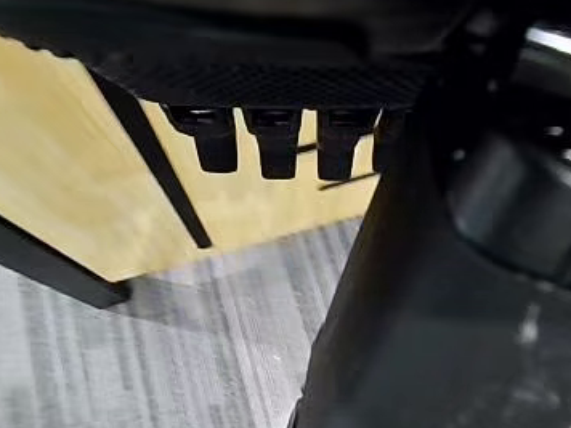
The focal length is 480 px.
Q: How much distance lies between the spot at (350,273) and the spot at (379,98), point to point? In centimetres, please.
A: 3cm
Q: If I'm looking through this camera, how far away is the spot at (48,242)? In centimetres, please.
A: 40cm
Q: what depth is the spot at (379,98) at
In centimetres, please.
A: 8cm
